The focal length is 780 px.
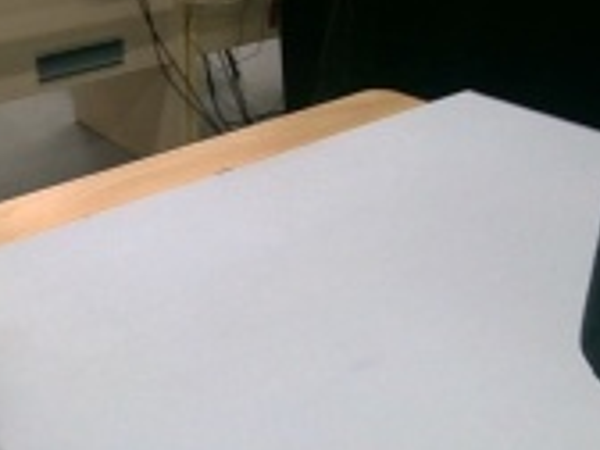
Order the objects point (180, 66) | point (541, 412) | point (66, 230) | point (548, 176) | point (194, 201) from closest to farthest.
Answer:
point (541, 412), point (66, 230), point (194, 201), point (548, 176), point (180, 66)

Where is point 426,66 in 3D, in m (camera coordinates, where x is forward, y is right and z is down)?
(1.772, 0.270, -0.352)

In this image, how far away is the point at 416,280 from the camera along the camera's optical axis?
0.47 m

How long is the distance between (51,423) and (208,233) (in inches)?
7.30

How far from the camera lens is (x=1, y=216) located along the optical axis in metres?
0.55

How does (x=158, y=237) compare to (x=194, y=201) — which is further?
(x=194, y=201)

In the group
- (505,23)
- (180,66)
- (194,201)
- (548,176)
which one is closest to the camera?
(194,201)

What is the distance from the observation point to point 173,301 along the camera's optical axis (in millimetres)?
434

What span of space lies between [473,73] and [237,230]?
132.5cm

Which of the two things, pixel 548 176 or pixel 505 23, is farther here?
pixel 505 23

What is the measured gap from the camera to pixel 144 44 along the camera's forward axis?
1711mm

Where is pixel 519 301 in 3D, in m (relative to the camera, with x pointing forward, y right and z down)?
(0.457, 0.116, 0.041)

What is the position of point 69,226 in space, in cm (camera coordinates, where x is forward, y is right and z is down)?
(49.9, -15.2, 0.2)

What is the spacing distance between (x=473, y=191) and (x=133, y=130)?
1601 mm

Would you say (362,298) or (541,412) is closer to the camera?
(541,412)

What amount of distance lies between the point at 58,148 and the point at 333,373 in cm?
185.2

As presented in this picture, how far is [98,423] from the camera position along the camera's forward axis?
348 millimetres

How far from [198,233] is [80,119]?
6.160ft

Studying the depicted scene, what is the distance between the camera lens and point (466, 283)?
46.8 centimetres

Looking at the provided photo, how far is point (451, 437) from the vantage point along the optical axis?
36.2 cm

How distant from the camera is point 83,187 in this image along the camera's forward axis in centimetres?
59.4

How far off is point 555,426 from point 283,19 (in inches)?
53.58

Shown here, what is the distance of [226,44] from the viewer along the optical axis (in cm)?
185.9
